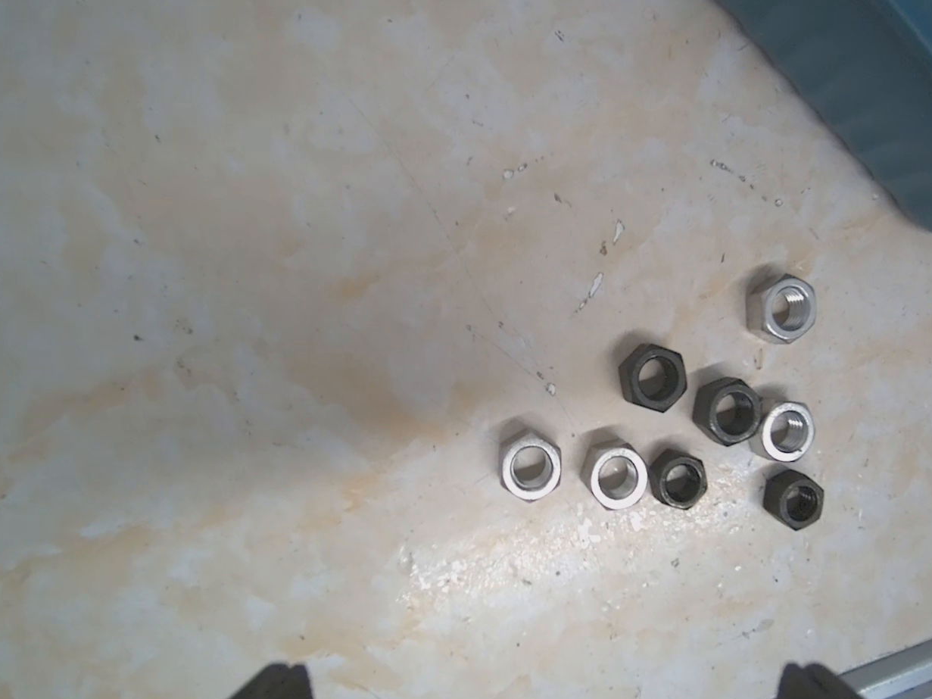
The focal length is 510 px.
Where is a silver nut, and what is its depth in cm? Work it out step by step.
Location: (781, 304)
Endpoints: (747, 308), (815, 308)
Size in the image = 815 - 747 = 68 px
Real size ≈ 2.7 cm
Distance = focal length · real size / size in the image = 510 · 2.7 / 68 = 20.2 cm
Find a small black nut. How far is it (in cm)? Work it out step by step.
Location: (731, 428)
Endpoints: (705, 433), (750, 388)
Size in the image = √((750 - 705)² + (433 - 388)²) = 64 px
Real size ≈ 2.5 cm
Distance = focal length · real size / size in the image = 510 · 2.5 / 64 = 19.9 cm
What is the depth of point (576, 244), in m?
0.200
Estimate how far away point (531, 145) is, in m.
0.194
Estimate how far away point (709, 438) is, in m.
0.214
